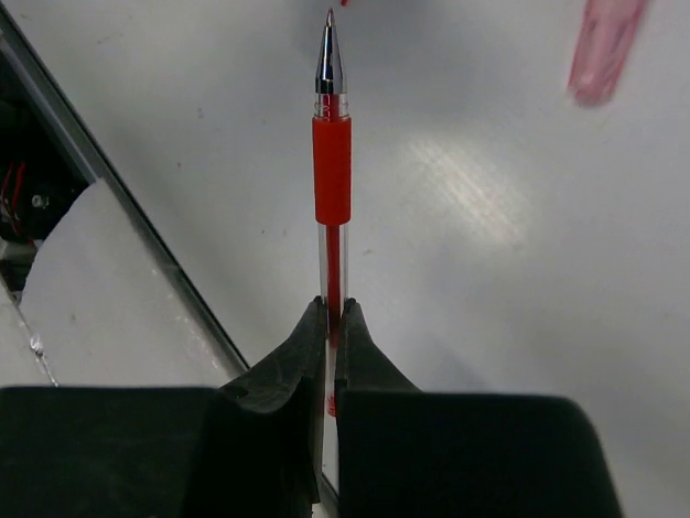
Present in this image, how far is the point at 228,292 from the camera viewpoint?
291mm

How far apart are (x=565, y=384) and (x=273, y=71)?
256 millimetres

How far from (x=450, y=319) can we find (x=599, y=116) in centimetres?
12.7

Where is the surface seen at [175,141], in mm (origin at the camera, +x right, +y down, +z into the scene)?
(-124, -86, 317)

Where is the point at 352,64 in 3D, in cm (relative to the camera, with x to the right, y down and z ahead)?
(0.4, -12.0, 26.6)

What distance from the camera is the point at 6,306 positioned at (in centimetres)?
38.2

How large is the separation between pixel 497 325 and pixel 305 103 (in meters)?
0.18

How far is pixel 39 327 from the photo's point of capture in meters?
0.36

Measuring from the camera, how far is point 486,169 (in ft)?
0.76

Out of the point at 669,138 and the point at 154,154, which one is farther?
the point at 154,154

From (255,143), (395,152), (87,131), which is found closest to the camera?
(395,152)

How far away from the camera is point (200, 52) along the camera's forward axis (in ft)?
1.03

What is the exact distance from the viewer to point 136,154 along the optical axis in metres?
0.33

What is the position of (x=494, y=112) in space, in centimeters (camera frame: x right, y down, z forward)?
(8.1, -7.9, 23.1)

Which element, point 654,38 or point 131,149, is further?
point 131,149

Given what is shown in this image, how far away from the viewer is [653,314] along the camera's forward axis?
0.646ft

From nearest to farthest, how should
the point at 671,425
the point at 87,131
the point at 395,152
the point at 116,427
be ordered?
the point at 116,427 < the point at 671,425 < the point at 395,152 < the point at 87,131

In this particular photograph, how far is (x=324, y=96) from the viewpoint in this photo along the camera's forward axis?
0.375 ft

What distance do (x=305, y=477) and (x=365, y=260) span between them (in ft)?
0.62

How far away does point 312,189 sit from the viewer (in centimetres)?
27.1

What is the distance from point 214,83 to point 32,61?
21.1 cm

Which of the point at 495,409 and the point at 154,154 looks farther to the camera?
the point at 154,154
